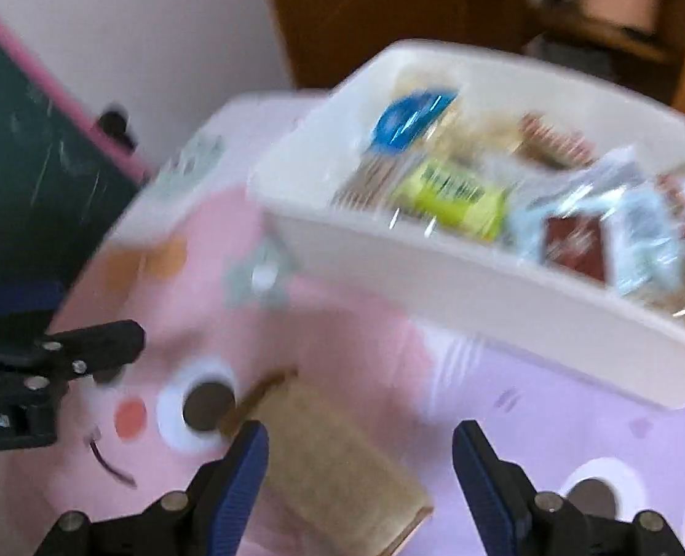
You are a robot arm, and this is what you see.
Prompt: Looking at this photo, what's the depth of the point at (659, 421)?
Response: ~16.2 centimetres

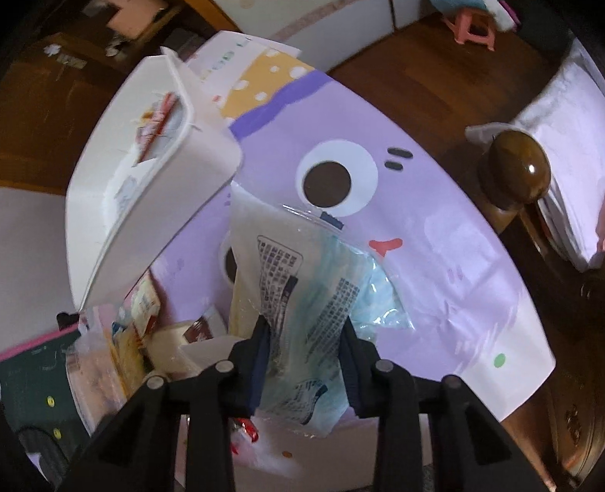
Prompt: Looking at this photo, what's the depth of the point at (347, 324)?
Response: ~10.0 centimetres

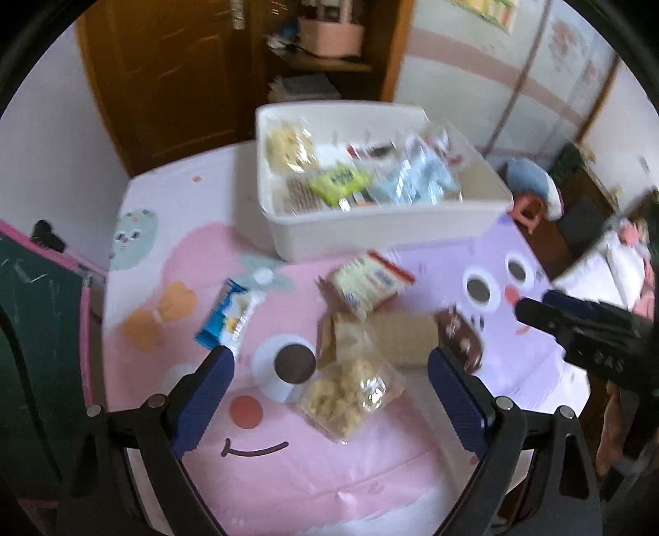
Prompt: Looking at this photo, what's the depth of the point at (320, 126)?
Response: ~36.7 centimetres

